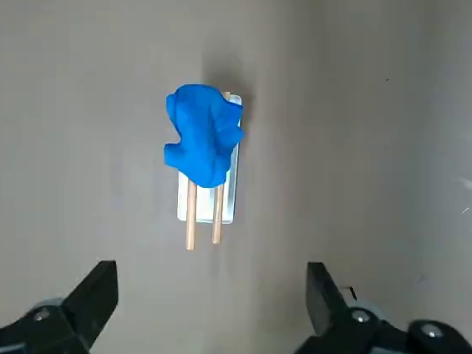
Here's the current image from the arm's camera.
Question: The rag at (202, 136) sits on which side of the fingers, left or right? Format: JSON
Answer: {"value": "left"}

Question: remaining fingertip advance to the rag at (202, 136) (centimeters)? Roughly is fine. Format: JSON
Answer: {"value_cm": 27}

